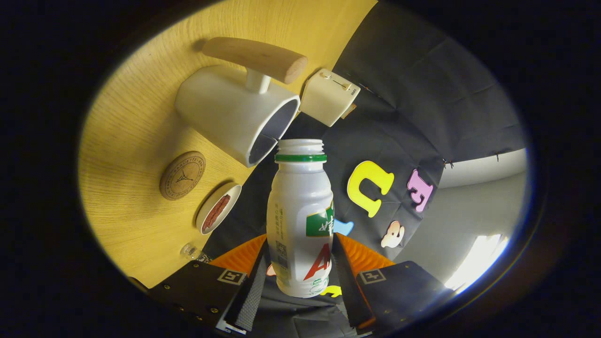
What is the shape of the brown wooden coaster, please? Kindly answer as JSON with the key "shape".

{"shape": "round"}

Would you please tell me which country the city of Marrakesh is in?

Marrakesh is in Morocco.

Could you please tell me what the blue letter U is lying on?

The letter U is yellow, lying on black cloth.

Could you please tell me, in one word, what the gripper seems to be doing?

Grasping

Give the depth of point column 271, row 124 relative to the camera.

149 mm

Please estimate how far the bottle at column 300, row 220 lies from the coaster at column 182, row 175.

184 mm

